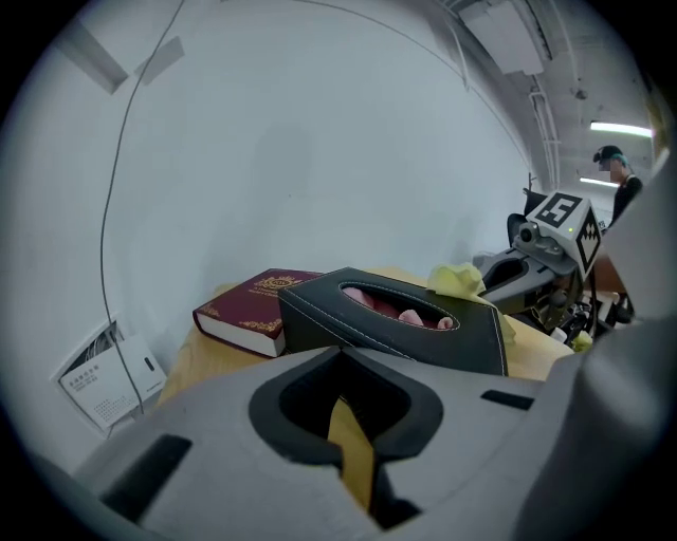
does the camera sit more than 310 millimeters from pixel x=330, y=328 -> nope
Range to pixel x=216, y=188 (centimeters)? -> 37.4 centimeters
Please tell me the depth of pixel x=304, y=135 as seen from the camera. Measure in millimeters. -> 425 millimeters
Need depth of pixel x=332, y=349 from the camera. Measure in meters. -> 0.097 meters
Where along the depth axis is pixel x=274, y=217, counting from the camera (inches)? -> 18.4 inches
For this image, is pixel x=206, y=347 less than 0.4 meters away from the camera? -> yep
